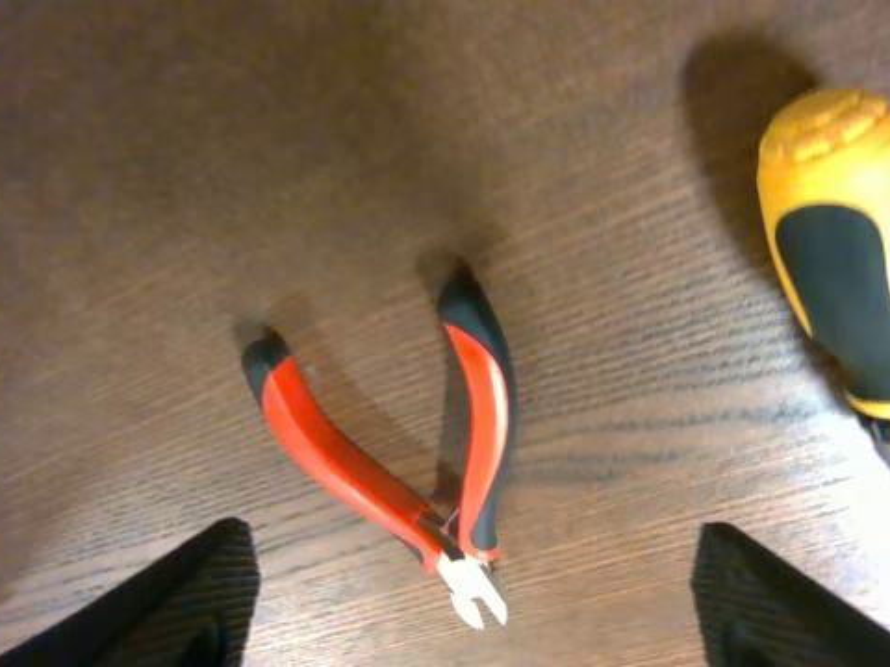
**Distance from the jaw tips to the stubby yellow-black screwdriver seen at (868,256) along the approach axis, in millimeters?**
Approx. 33 mm.

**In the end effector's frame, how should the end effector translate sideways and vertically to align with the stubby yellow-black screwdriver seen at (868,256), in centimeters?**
The gripper should go 7.1 cm to the right and 3.9 cm up.

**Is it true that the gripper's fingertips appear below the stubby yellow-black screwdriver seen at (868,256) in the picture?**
Yes.

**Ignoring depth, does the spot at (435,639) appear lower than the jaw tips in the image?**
Yes.

